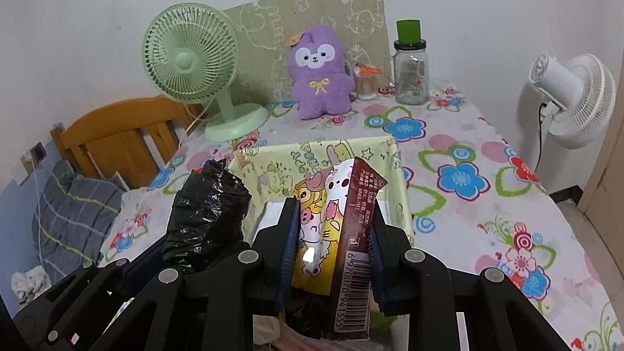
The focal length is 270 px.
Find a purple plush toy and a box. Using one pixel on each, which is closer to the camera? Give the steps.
Purple plush toy: at (319, 79), depth ~ 58.3 cm
Box: at (401, 184), depth ~ 23.6 cm
Depths: 23.6 < 58.3
Closer to the camera: box
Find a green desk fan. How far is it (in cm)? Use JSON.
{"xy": [192, 59], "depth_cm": 45.0}
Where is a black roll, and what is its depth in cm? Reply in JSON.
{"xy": [207, 210], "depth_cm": 11.8}
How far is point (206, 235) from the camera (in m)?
0.112
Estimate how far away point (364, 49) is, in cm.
67.2
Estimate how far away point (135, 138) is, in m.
0.782
